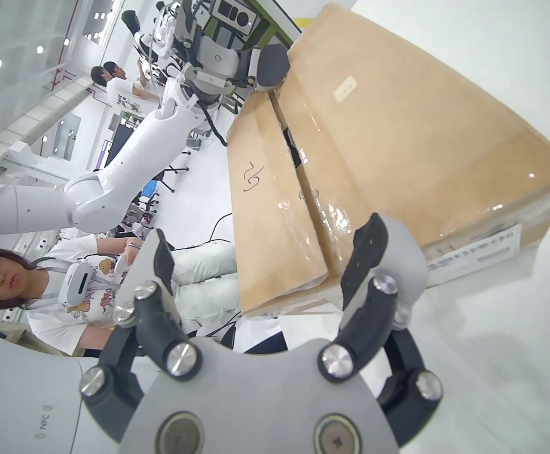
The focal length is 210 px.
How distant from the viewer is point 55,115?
15.153ft

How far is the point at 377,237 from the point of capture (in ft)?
0.30

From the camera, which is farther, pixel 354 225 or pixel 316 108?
pixel 316 108

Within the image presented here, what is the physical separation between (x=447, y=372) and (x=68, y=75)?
8016 millimetres

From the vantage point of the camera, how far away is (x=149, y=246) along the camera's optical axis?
103 millimetres

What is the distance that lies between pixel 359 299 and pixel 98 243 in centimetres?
107.8

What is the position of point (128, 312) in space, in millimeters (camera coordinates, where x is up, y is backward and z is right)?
(-36, -77, -53)

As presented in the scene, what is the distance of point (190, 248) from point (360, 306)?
0.97 metres

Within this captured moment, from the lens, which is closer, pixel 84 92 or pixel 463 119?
pixel 463 119

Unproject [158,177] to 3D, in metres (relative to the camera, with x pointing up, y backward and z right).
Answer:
(0.691, -3.435, -1.814)

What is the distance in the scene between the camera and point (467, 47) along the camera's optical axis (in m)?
0.24

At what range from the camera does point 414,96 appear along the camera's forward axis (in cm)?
12.8

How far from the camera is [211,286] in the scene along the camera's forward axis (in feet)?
2.78

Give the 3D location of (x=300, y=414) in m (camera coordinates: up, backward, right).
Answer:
(-0.046, -0.045, 0.008)

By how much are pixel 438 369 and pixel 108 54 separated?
7.37 metres

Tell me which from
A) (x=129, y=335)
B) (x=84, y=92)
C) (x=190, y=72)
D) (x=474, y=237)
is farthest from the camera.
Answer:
(x=84, y=92)

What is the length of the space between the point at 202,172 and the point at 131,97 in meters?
1.28

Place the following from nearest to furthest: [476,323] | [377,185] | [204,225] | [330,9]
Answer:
1. [377,185]
2. [476,323]
3. [330,9]
4. [204,225]

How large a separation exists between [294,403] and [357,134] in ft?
0.55

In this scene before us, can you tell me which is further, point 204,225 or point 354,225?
point 204,225

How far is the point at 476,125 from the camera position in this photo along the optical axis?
9.8 centimetres

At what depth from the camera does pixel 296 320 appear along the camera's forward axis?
1.133ft

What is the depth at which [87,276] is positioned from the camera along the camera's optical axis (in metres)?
0.76
